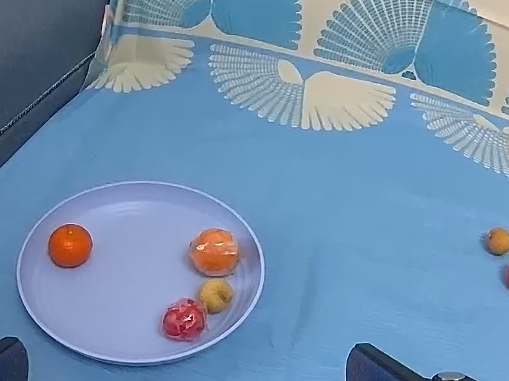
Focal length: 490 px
Input: If a gripper can open just wide enough to grasp the plate at (106, 306), can it open wide enough to grasp the red fruit at (186, 318)?
Output: Yes.
Input: Suppose the length of the red fruit at (186, 318) minus the length of the plate at (106, 306) came out below zero. Must something have gone wrong?
Output: No.
